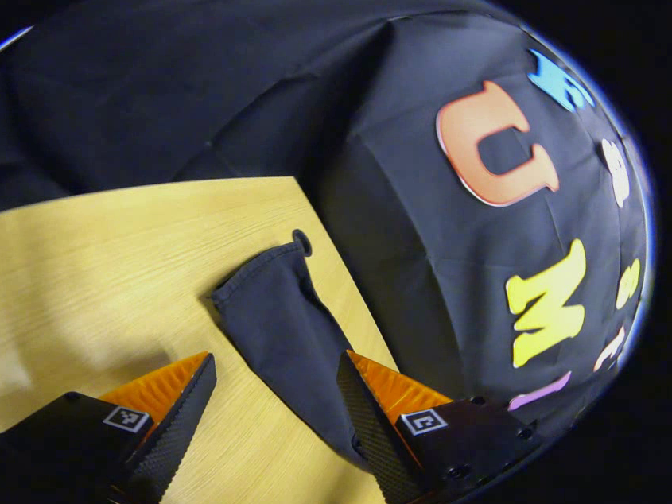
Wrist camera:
Prompt: depth from camera for pixel [77, 335]
Report lengths in centimeters. Round it.
Response: Approximately 8cm

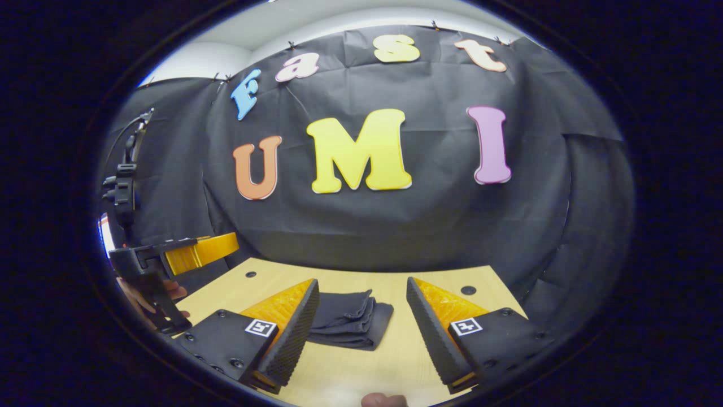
Prompt: depth from camera for pixel [212, 178]
Report lengths in centimeters. Round it.
Response: Approximately 76cm

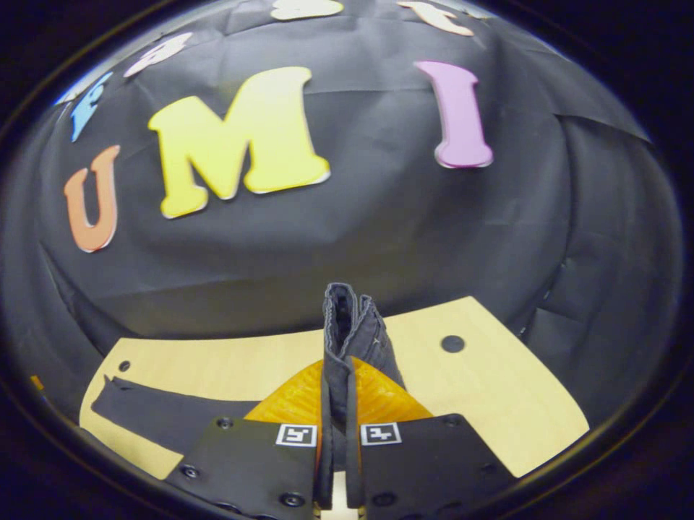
Prompt: depth from camera for pixel [238, 336]
Report lengths in centimeters. Round it.
Response: Approximately 52cm

